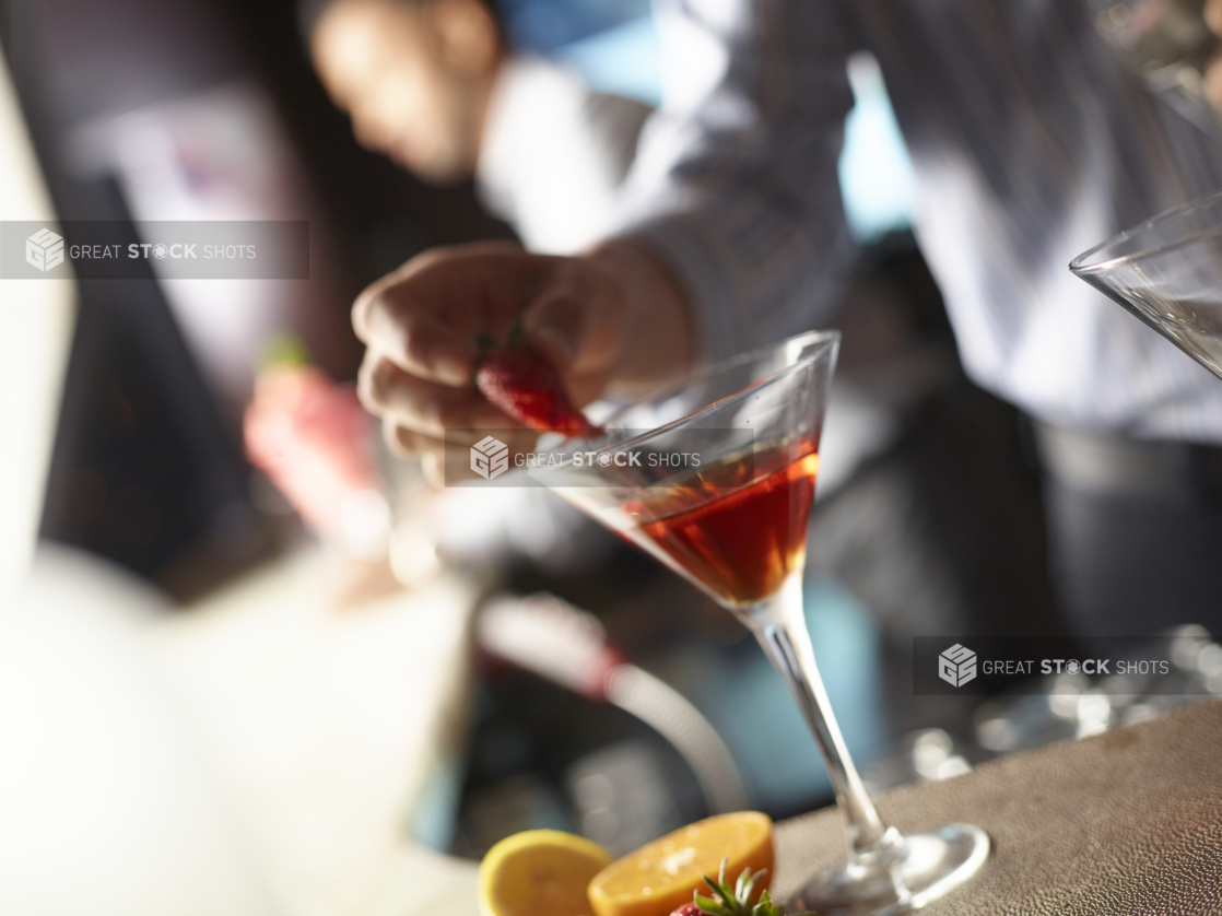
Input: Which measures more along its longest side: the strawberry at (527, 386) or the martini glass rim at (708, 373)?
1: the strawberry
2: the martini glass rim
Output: 2
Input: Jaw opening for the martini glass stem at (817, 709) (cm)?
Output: 0.8 cm
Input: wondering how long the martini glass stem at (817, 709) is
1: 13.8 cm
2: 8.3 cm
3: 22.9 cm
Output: 2
